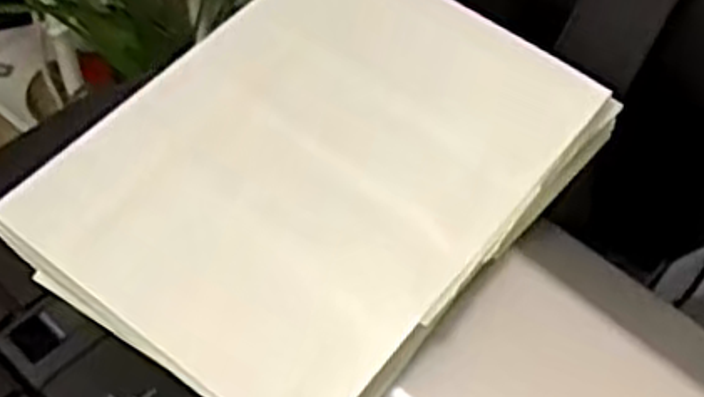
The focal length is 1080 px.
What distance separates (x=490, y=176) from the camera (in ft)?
2.001

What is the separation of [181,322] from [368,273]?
0.102 metres

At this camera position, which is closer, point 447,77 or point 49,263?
point 49,263

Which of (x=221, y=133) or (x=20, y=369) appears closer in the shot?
(x=221, y=133)

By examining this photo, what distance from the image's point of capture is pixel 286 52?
0.630 meters

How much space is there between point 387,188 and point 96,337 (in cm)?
21.9

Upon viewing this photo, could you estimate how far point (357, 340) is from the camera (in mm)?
560

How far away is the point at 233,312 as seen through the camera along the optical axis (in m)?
0.563

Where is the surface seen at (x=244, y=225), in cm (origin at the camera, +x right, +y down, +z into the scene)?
(-5.7, 1.4, 58.2)

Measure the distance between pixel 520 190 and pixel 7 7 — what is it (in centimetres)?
89.7

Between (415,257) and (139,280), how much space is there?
0.147 metres

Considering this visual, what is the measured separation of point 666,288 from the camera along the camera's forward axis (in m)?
0.689

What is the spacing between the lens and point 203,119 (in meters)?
0.603

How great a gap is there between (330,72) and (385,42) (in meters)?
0.040

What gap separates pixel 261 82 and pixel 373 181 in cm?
8.6

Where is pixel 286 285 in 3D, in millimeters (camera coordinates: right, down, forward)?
(-34, 46, 571)

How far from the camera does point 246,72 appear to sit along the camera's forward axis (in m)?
0.620

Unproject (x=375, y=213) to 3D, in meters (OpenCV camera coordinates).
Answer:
(0.013, 0.008, 0.595)

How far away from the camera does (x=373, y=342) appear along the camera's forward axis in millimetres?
559

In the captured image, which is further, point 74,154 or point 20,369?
point 20,369

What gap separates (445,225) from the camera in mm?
595
